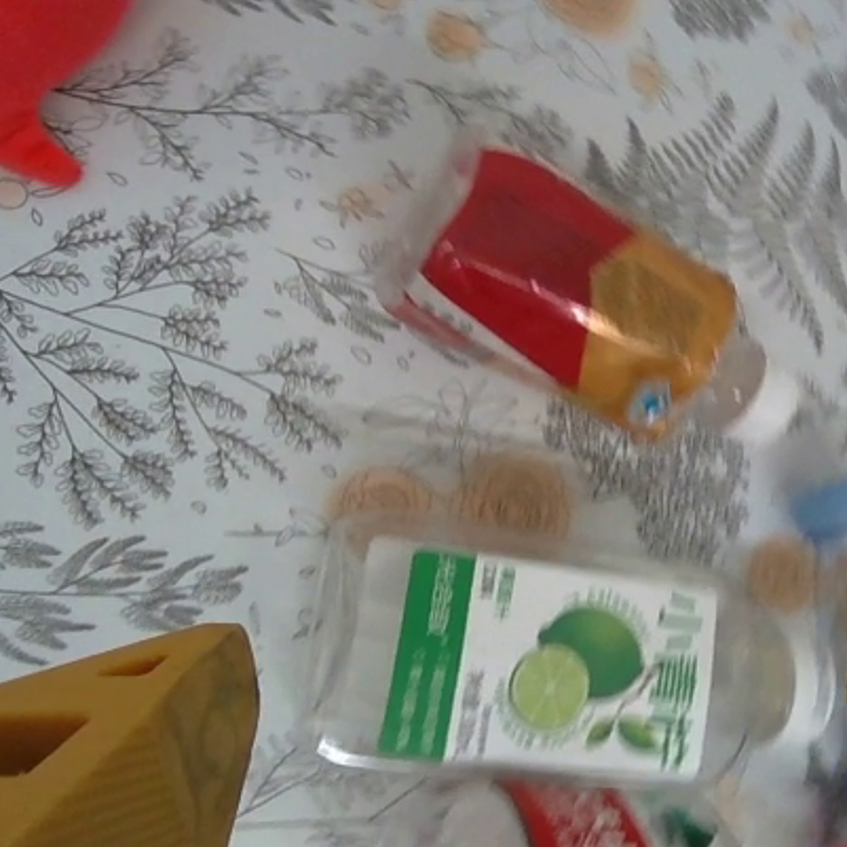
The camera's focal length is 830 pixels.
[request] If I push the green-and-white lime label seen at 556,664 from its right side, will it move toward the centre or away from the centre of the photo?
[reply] Toward the centre.
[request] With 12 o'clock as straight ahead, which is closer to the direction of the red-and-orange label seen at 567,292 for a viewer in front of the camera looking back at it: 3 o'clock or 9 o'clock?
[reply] 9 o'clock.
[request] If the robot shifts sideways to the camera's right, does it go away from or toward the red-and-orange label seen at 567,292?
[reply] Toward.
